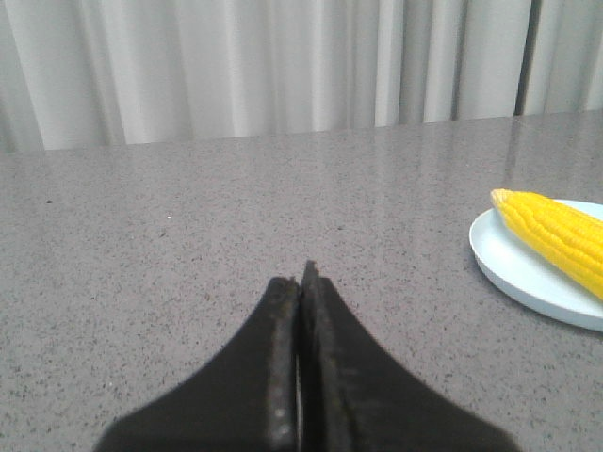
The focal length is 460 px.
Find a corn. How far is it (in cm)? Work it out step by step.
Position in the image: (566, 235)
Endpoints: (541, 253), (573, 208)
Apparent size = √((573 − 541)² + (253 − 208)²) = 55 px
True size ≈ 4.5 cm
Distance = focal length × true size / apparent size = 460 × 4.5 / 55 = 37.6 cm
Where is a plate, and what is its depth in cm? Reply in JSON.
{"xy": [515, 268], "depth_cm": 38.9}
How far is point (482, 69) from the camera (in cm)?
78.3
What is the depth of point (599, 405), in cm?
27.0
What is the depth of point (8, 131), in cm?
75.4
